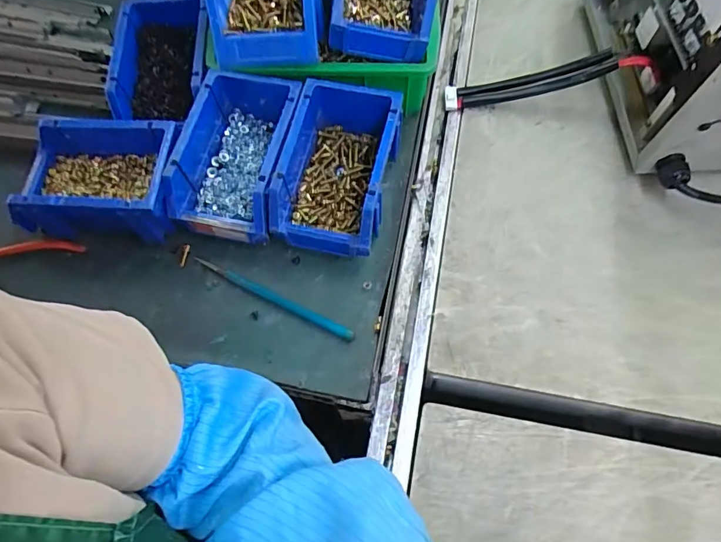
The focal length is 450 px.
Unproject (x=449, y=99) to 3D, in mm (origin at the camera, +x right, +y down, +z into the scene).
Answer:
(107, -207, 547)

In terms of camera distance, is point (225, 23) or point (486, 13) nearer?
point (225, 23)

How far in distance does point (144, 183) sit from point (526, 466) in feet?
1.496

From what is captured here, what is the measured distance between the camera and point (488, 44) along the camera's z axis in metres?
0.602

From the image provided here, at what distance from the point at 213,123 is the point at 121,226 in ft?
0.484

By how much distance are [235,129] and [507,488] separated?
1.480 ft

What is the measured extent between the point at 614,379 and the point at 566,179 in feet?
0.737

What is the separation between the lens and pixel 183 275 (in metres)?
0.466

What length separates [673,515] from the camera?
0.375 m

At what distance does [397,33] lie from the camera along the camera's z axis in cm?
44.9

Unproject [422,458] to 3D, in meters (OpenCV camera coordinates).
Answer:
(0.056, 0.170, 0.401)

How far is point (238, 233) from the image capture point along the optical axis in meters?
0.442

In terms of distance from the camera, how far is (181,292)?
45.6 cm

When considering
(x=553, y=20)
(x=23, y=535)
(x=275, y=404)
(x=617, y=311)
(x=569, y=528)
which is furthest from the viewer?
(x=553, y=20)

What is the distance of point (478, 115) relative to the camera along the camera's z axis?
1.789ft

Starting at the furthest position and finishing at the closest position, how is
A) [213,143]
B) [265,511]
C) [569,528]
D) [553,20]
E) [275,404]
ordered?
[553,20] → [213,143] → [569,528] → [275,404] → [265,511]

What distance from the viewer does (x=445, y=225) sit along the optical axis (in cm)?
48.6

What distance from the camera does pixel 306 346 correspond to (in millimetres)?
421

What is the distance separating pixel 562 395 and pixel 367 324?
19.5 centimetres

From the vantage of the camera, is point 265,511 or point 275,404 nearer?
point 265,511

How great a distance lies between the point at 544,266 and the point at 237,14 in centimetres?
41.1

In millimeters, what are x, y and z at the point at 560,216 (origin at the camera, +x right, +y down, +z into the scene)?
(221, -60, 495)

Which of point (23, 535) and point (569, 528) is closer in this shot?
point (23, 535)
